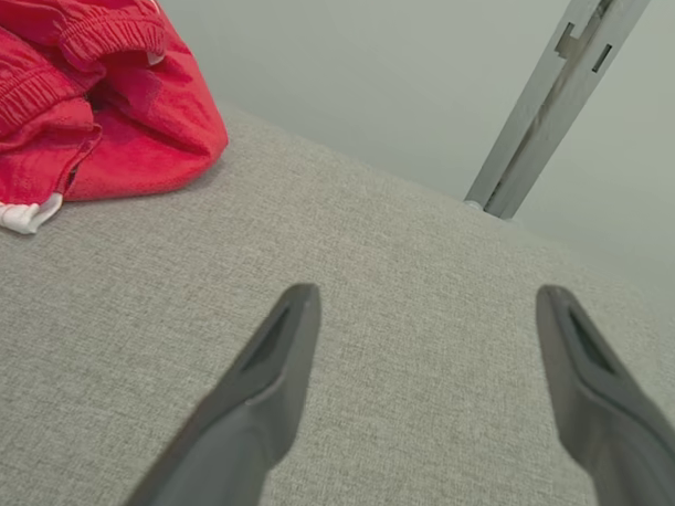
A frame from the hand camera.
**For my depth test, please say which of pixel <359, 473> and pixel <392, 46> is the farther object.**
pixel <392, 46>

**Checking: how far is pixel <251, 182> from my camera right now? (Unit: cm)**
34.7

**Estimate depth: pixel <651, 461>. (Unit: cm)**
6.2

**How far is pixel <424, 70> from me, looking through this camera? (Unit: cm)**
66.5

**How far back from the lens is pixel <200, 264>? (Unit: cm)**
27.5

